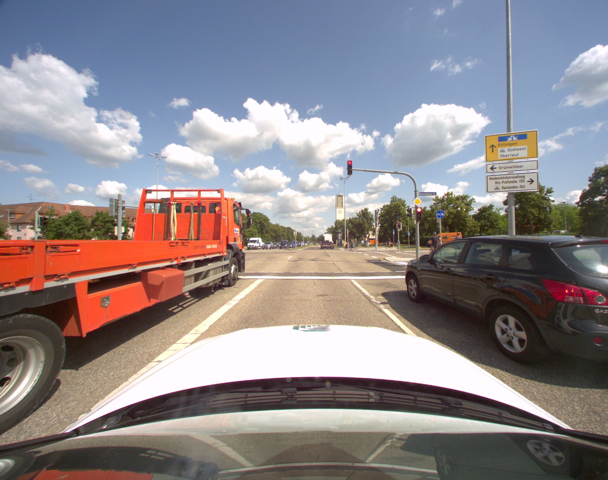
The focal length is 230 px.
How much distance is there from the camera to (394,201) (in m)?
60.8

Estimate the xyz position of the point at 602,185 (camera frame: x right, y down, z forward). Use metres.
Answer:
(44.18, -7.90, 34.15)

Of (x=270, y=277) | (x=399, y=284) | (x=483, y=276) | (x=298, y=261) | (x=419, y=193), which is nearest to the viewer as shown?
(x=483, y=276)

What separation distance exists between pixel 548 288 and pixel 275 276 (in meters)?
7.79

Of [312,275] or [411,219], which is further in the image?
[411,219]

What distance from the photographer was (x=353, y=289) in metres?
6.85

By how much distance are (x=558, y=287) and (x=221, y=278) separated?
650 cm

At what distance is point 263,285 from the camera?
7454 millimetres

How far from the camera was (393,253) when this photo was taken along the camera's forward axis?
21015 millimetres

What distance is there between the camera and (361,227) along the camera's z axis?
5910 cm

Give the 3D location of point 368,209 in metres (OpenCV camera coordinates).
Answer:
(15.60, -7.50, 58.72)

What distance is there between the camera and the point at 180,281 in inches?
167

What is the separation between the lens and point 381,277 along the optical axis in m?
8.90

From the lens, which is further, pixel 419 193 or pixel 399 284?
pixel 419 193

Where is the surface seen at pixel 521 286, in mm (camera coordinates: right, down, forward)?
(2550, 560, 2720)

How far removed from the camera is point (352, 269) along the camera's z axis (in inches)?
446

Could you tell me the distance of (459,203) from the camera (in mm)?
39816

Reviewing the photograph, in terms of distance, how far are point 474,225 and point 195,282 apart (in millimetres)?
46501

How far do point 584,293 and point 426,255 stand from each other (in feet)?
8.75

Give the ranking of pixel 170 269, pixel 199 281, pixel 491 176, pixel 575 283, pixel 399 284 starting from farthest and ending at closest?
pixel 491 176
pixel 399 284
pixel 199 281
pixel 170 269
pixel 575 283

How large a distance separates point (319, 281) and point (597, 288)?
646cm

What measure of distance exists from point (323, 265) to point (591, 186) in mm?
46937

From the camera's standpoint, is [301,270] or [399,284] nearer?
[399,284]
